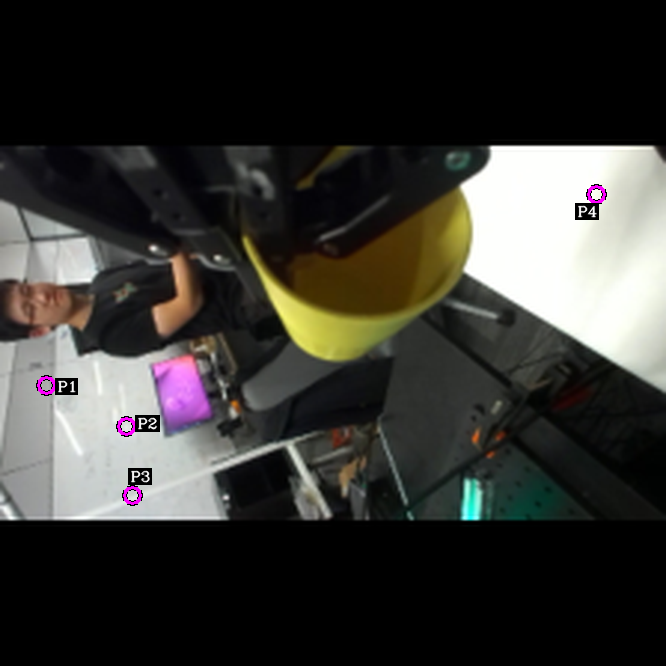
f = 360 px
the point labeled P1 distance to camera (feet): 10
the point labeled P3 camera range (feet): 8
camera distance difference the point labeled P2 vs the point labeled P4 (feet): 8
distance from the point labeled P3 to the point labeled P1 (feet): 4
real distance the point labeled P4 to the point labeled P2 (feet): 11
